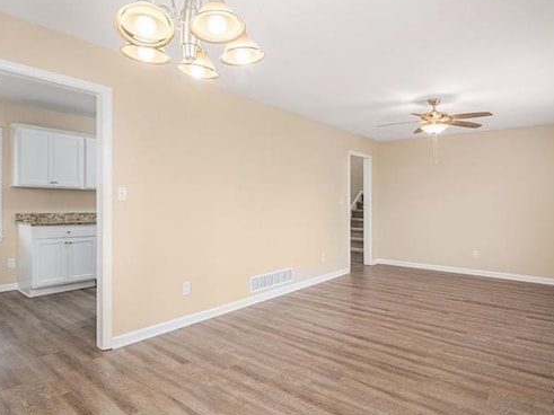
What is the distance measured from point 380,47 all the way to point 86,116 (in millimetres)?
4724

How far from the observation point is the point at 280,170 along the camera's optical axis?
4.65 m

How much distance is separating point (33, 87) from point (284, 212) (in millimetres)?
3281

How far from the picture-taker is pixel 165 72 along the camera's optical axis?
3.34 m

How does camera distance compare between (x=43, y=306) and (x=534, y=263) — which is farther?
(x=534, y=263)

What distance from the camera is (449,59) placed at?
2.85m

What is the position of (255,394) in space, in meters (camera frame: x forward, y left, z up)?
(2.24, 0.13, -1.20)

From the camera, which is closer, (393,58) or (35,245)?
(393,58)

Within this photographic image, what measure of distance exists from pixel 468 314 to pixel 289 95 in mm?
3175

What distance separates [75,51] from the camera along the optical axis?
280 centimetres

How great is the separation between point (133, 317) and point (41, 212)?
123 inches

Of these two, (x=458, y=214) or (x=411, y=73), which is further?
(x=458, y=214)

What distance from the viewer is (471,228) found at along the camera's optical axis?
18.8 ft

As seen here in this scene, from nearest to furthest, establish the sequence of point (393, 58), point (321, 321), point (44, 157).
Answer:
1. point (393, 58)
2. point (321, 321)
3. point (44, 157)

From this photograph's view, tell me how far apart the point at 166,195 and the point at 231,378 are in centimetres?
176

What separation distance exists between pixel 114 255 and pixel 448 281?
4.67 m

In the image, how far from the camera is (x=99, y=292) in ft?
9.80

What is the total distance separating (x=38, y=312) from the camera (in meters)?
3.97

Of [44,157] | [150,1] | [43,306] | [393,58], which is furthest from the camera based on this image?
[44,157]

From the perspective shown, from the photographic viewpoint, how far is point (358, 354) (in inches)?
109

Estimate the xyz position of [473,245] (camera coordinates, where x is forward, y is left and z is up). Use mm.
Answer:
(5708, -3351, -644)

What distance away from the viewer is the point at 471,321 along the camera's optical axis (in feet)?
11.3

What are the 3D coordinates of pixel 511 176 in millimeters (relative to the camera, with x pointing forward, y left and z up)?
(5313, -3755, 495)
